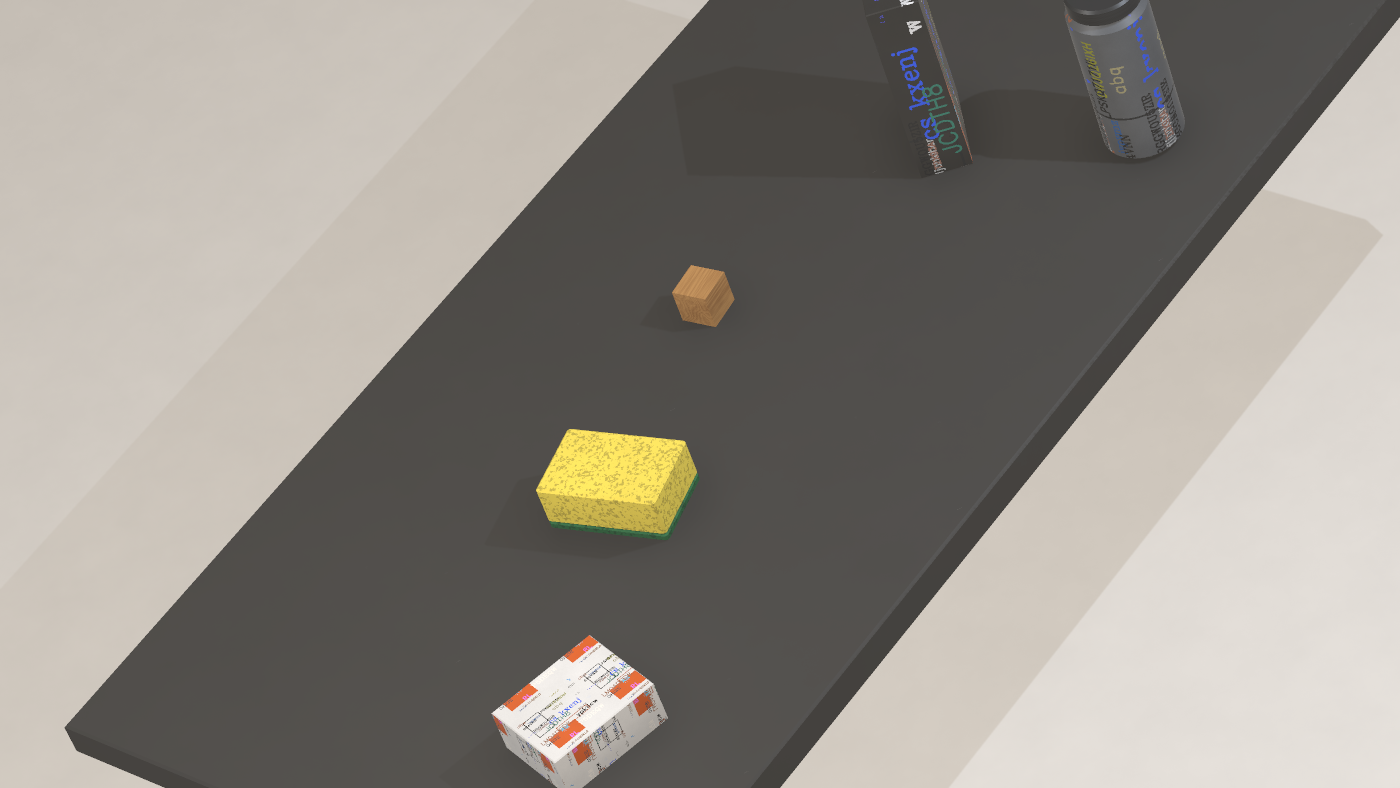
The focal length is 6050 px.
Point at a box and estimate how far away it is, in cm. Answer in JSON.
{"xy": [920, 83], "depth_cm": 443.0}
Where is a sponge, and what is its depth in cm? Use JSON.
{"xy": [618, 484], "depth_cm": 429.5}
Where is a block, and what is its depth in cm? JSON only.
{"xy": [703, 296], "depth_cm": 442.5}
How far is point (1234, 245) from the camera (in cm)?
524.9
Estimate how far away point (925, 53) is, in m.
4.411
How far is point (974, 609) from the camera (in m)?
5.030
